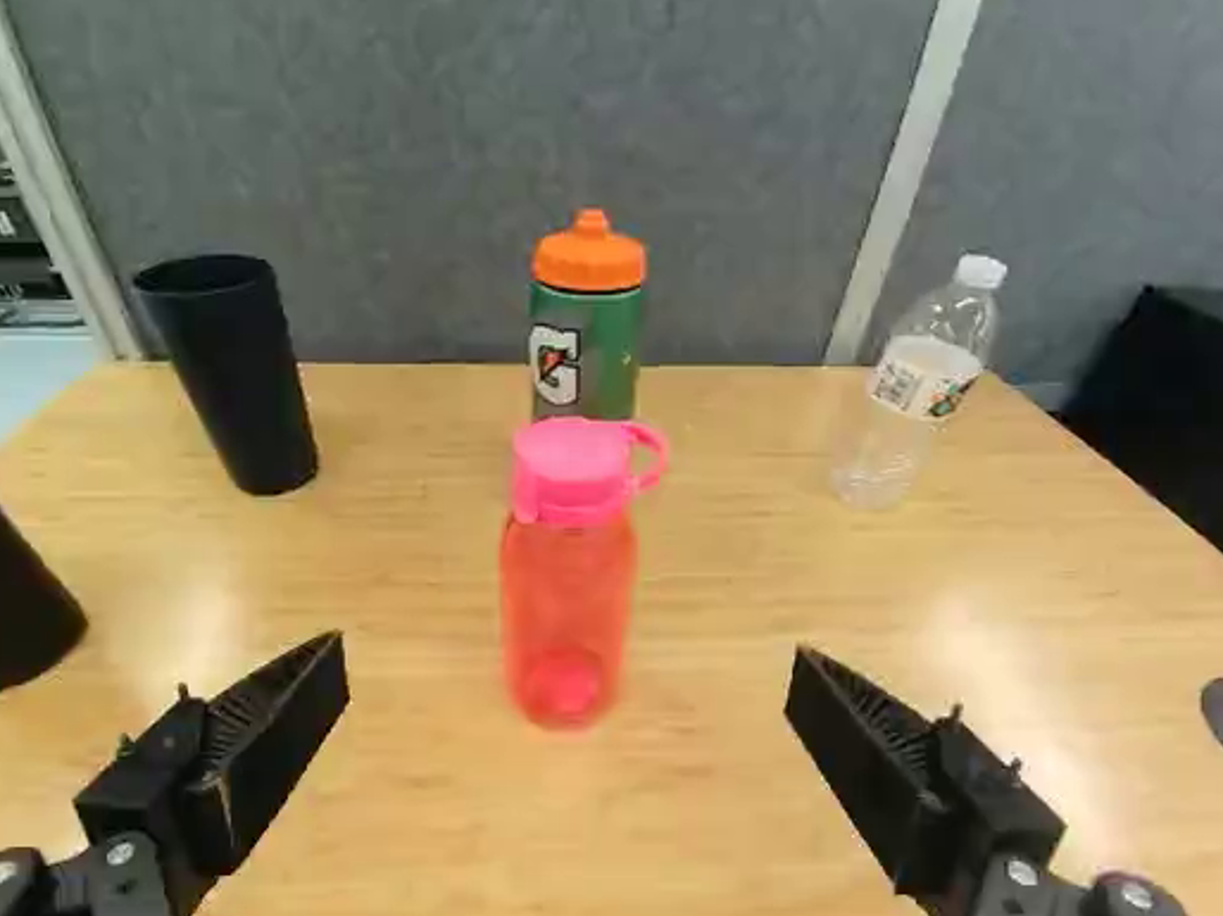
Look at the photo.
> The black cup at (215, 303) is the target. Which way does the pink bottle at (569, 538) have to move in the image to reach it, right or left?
Left.
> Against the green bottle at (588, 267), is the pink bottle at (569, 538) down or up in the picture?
Down.
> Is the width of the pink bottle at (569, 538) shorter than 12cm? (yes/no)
Yes.
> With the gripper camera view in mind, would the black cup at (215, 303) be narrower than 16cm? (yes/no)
Yes.
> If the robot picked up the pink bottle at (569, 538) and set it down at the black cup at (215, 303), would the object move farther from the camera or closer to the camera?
Farther.
